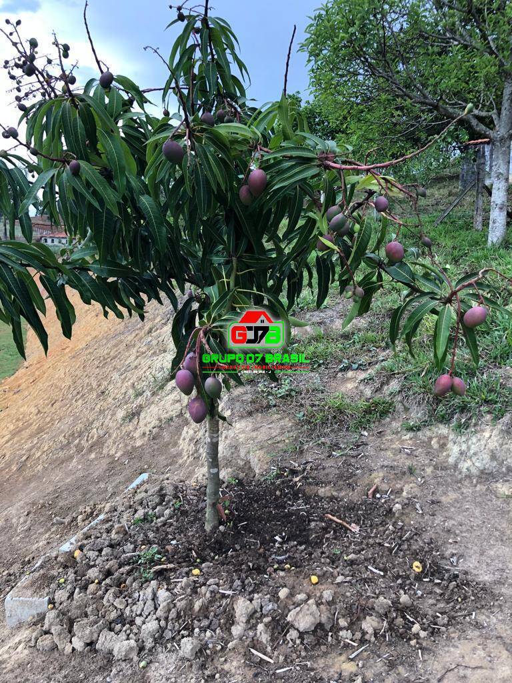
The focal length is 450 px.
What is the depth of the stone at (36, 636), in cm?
183.6
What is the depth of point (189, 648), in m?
1.583
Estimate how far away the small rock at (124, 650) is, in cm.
164.6
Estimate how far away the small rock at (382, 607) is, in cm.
161.6
